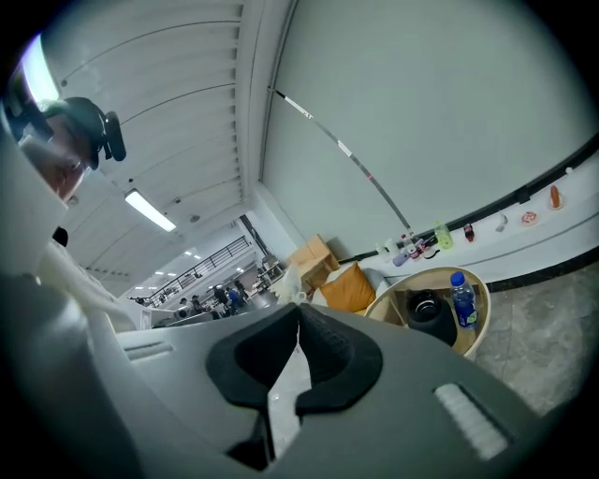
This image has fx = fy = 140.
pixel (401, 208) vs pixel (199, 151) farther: pixel (199, 151)
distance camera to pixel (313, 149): 1.3 m
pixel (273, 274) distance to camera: 3.6 m
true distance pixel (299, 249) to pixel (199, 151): 2.2 m
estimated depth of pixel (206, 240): 3.7 m
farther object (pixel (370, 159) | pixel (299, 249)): pixel (299, 249)
